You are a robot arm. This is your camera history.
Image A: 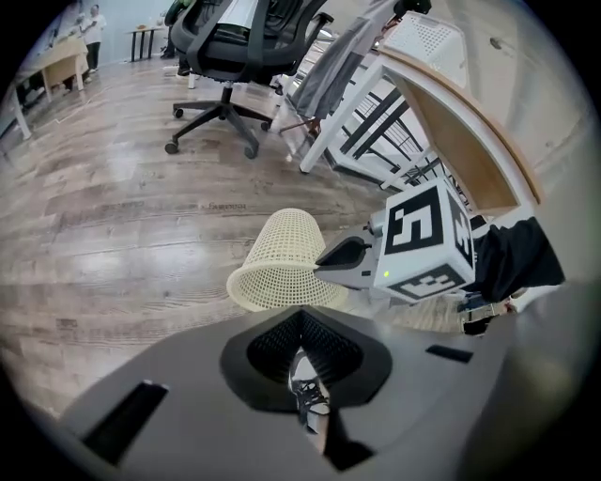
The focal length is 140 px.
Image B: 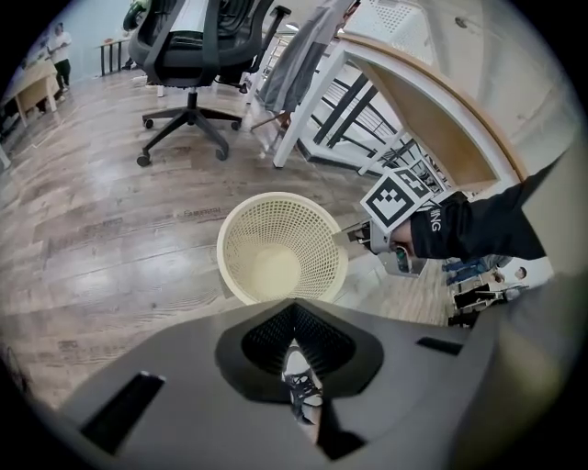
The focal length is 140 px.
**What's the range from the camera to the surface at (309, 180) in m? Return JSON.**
{"value_m": 0.895}

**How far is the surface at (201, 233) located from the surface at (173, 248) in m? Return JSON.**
{"value_m": 0.112}

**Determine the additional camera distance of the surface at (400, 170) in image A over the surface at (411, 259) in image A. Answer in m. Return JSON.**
{"value_m": 1.242}

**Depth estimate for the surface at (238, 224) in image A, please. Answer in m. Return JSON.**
{"value_m": 0.505}

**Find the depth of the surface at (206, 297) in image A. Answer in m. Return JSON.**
{"value_m": 0.360}

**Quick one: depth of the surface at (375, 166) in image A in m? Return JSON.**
{"value_m": 1.355}

